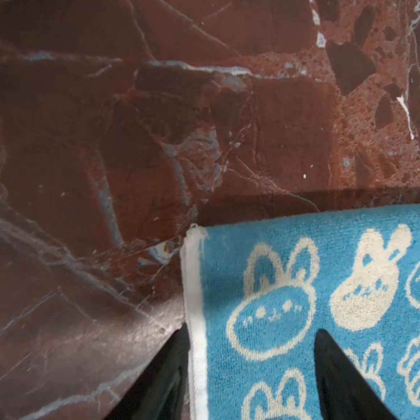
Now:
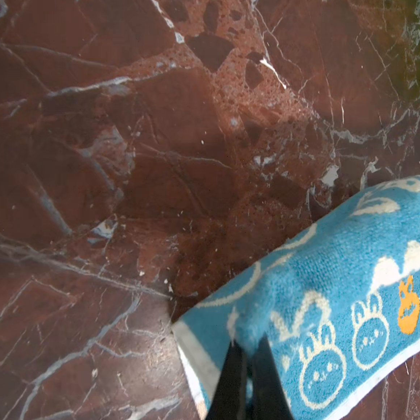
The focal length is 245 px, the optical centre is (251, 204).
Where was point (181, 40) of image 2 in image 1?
[322, 44]
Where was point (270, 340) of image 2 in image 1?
moved
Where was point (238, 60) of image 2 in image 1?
[374, 89]
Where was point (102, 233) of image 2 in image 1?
[157, 256]
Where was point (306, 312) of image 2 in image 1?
moved
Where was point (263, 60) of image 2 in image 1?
[400, 98]
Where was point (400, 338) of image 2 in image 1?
out of view
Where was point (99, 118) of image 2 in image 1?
[199, 111]
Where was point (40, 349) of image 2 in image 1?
[39, 382]
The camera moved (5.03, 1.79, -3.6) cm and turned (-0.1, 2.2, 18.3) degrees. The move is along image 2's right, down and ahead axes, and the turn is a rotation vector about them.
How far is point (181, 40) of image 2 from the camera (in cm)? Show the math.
In image 1: (322, 44)
Lens distortion: small, but non-square pixels can throw off triangulation
Estimated depth ≈ 15.8 cm
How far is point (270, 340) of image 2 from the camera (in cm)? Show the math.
In image 1: it moved, so can't triangulate
Estimated depth ≈ 9.2 cm
